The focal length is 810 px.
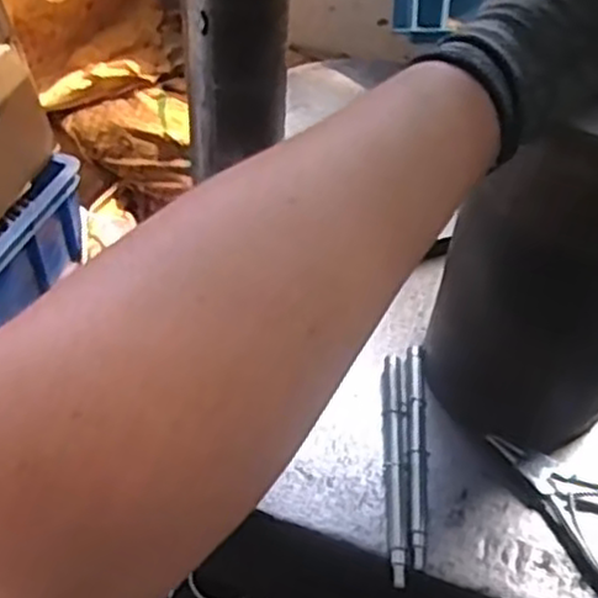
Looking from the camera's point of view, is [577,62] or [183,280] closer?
[183,280]

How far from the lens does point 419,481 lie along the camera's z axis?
52.1 cm

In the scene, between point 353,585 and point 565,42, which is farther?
point 353,585

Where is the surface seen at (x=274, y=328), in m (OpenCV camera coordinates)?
(-0.007, 0.008, 0.225)

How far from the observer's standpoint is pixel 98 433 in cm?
18.6

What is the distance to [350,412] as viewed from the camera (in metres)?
0.560

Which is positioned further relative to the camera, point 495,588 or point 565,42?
point 495,588

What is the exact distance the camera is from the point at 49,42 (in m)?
1.088

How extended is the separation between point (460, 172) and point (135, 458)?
0.569 feet

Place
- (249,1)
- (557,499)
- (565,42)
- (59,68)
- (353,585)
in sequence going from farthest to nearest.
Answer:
(59,68) > (353,585) > (557,499) > (249,1) > (565,42)

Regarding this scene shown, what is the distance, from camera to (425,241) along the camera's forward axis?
0.309 meters

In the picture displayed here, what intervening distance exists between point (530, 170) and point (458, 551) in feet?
0.786

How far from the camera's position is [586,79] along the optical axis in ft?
1.071

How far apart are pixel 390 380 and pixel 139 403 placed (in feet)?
1.301

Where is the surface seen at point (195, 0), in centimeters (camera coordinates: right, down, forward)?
(-5.9, -16.9, 45.9)

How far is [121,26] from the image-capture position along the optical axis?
1.145 m

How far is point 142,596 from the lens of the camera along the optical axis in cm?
22.5

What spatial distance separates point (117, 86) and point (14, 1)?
16.8cm

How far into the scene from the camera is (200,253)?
0.225 metres

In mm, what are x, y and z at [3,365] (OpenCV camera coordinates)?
(-70, 16, 189)

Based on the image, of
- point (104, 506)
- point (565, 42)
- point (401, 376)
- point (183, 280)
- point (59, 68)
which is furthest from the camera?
point (59, 68)

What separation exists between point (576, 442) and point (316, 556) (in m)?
0.383
